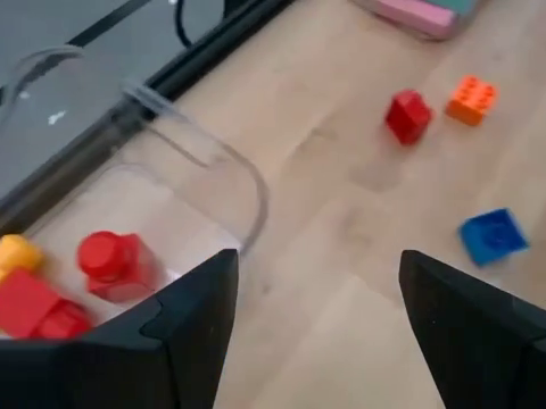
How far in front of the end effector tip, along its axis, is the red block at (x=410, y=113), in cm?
19.8 centimetres
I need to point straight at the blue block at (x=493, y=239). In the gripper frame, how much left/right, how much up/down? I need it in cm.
13.7 centimetres to the right, 5.4 centimetres down
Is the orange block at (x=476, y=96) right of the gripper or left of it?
right
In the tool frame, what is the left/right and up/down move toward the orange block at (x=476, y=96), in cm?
15.1 centimetres to the right, 3.9 centimetres up
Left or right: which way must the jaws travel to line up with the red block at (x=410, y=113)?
right
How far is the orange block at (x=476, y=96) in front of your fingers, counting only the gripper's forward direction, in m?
0.229 metres
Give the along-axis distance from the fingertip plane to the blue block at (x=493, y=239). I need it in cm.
14.0 centimetres
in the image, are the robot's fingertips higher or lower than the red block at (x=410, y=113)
lower
